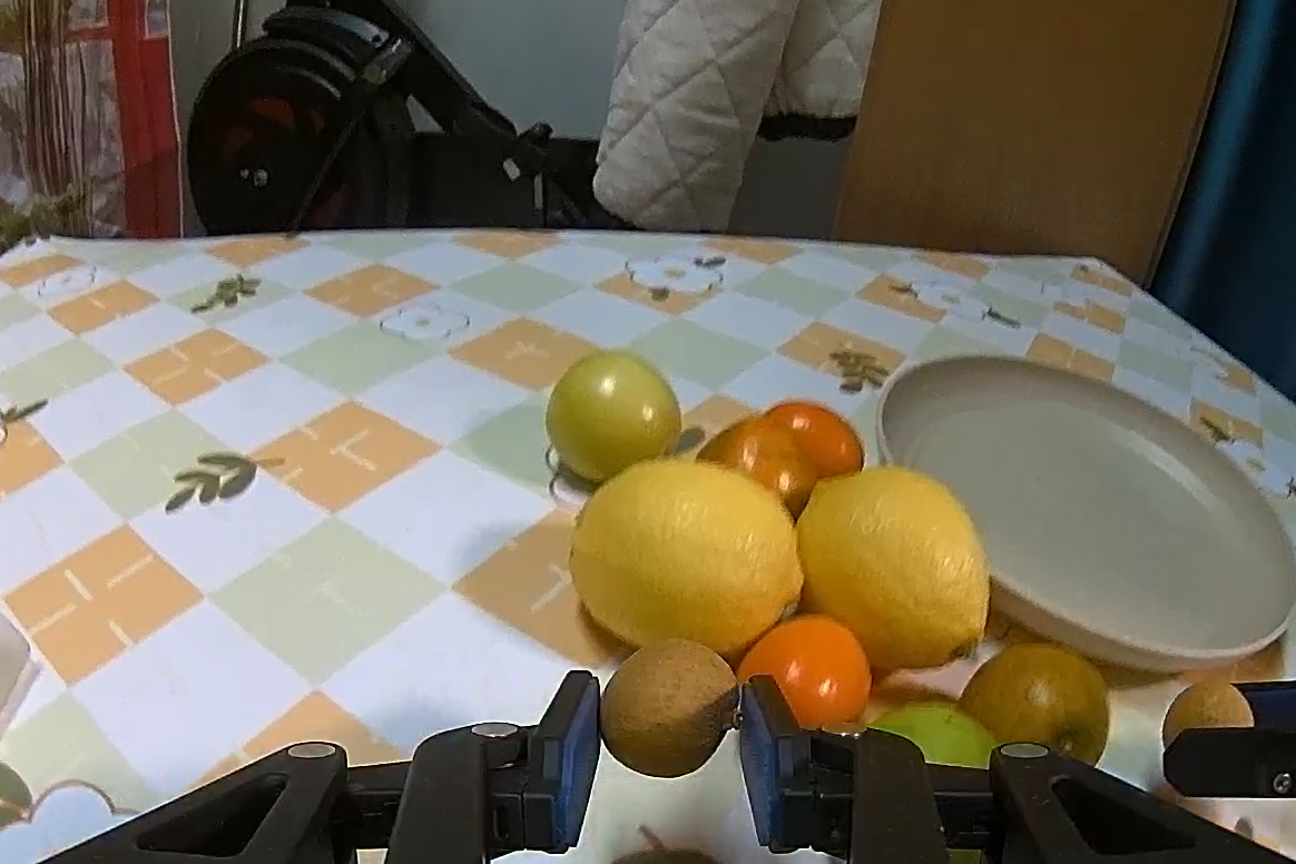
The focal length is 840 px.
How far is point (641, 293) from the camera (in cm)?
45.7
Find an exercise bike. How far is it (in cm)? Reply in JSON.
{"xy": [297, 138], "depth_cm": 113.2}
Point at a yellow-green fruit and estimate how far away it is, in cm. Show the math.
Location: (681, 550)
Opposite edges: (571, 544), (798, 567)
Size in pixels = sqrt((798 - 571)^2 + (567 - 544)^2) = 228 px
Physical size ≈ 6.3 cm
Depth = focal length * physical size / size in pixels = 840 * 6.3 / 228 = 23.2 cm
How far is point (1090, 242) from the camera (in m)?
0.694
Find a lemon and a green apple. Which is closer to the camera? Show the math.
Lemon: at (892, 550), depth ≈ 22.7 cm
Green apple: at (614, 410), depth ≈ 28.6 cm
Depths: 22.7 < 28.6
Closer: lemon
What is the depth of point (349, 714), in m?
0.212
